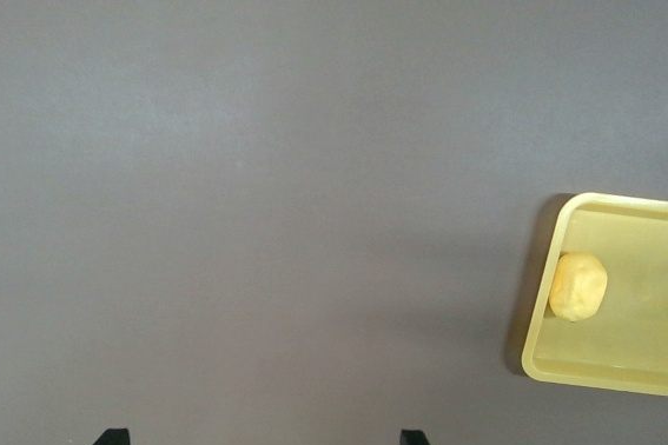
Question: In the real world, how long is the small oblong pale yellow potato?
Answer: 9.1 cm.

